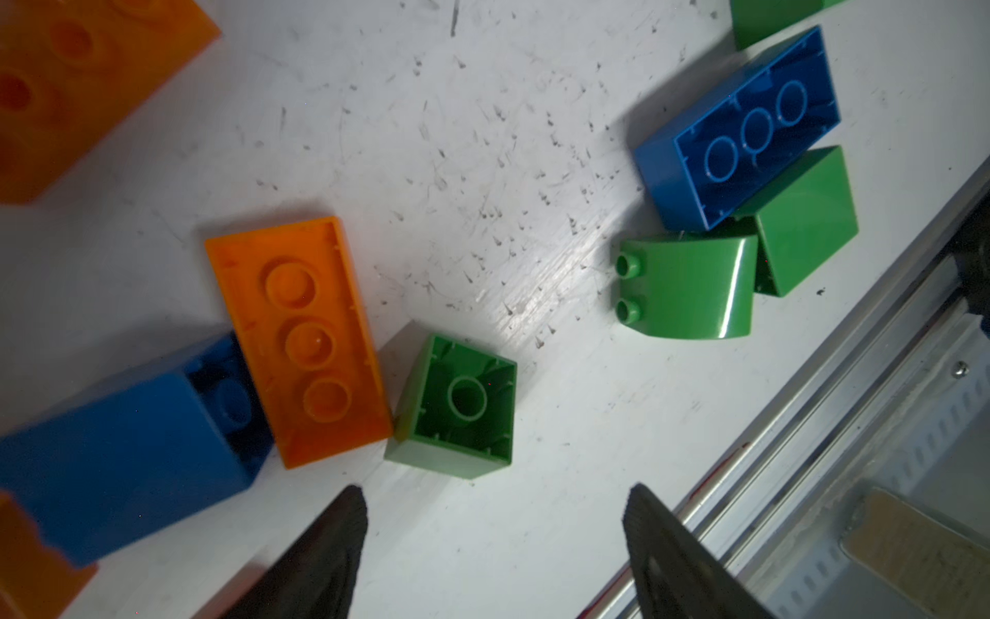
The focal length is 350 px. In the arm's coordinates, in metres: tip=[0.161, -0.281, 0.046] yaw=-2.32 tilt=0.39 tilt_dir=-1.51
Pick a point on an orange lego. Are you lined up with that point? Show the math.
Orange lego: at (297, 343)
Where the gripper would land: (476, 464)
Offset right in the picture ≈ -0.049 m
Offset up in the picture ≈ 0.039 m
Picture right, in the arm's axes = (cos(yaw), sin(yaw)) = (cos(-2.32), sin(-2.32)) = (-0.681, -0.732)
Picture up, in the arm's axes = (-sin(yaw), cos(yaw)) = (0.732, -0.681)
Move = offset right * picture right + offset up * picture up = -0.049 * (-0.681, -0.732) + 0.039 * (0.732, -0.681) = (0.062, 0.009) m
New position = tip + move = (0.161, -0.281) + (0.062, 0.009) = (0.223, -0.272) m
Length of the move = sqrt(0.062^2 + 0.009^2) = 0.063 m
Lined up (within 0.02 m)? 0.063 >= 0.02, so no
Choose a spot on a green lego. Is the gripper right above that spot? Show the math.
Green lego: at (455, 408)
Where the gripper would land: (476, 464)
Offset right in the picture ≈ -0.006 m
Offset up in the picture ≈ 0.018 m
Picture right, in the arm's axes = (cos(yaw), sin(yaw)) = (cos(-2.32), sin(-2.32)) = (-0.681, -0.732)
Picture up, in the arm's axes = (-sin(yaw), cos(yaw)) = (0.732, -0.681)
Move = offset right * picture right + offset up * picture up = -0.006 * (-0.681, -0.732) + 0.018 * (0.732, -0.681) = (0.017, -0.008) m
New position = tip + move = (0.161, -0.281) + (0.017, -0.008) = (0.178, -0.289) m
Length of the move = sqrt(0.017^2 + (-0.008)^2) = 0.019 m
Lined up (within 0.02 m)? 0.019 < 0.02, so yes
